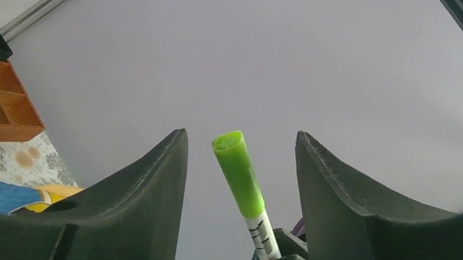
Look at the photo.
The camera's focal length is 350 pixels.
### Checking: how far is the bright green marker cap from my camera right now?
0.127 meters.

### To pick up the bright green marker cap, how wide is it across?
0.011 meters.

